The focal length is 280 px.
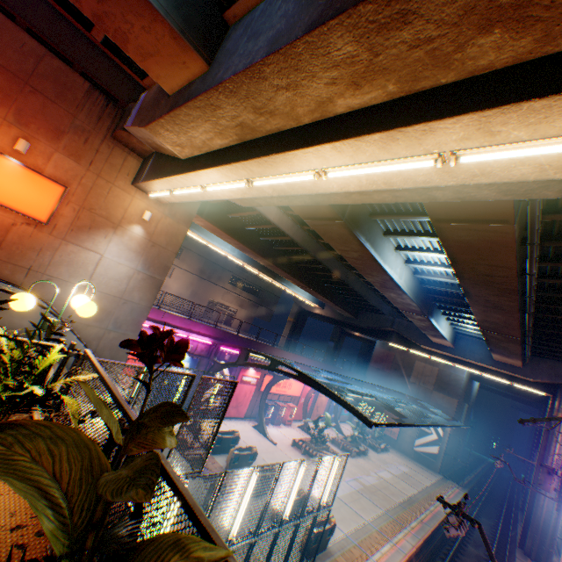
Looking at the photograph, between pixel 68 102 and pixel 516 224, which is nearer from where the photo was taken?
pixel 516 224

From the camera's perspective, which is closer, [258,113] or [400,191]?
[258,113]

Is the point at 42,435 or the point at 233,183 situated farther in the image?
the point at 233,183

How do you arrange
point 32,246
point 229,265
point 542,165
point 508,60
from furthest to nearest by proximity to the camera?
point 229,265
point 32,246
point 542,165
point 508,60

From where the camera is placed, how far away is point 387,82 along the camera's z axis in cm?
432

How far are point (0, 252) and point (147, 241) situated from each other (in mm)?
5095

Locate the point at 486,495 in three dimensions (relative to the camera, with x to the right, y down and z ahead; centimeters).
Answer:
(2716, 2832, 3706)

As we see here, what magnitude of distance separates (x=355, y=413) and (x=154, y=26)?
1527cm

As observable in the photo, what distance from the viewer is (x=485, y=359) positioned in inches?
1066

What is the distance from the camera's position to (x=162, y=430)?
1.25 m

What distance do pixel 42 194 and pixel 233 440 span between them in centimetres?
1744

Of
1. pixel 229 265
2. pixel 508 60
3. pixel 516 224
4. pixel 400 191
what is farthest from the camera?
pixel 229 265

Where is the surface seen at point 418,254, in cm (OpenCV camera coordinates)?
(708, -138, 1448)

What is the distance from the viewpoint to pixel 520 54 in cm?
337

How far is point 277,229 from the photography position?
20.7 metres

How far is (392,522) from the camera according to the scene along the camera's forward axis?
18469mm

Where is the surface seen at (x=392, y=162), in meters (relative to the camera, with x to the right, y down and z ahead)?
(1.97, -2.08, 4.95)

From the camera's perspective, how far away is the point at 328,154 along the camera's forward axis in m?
5.45

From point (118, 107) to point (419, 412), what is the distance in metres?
29.0

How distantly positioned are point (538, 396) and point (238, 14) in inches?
1890

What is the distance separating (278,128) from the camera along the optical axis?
626cm

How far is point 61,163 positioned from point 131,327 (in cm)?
745

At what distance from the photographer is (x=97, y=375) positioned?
13.0 feet
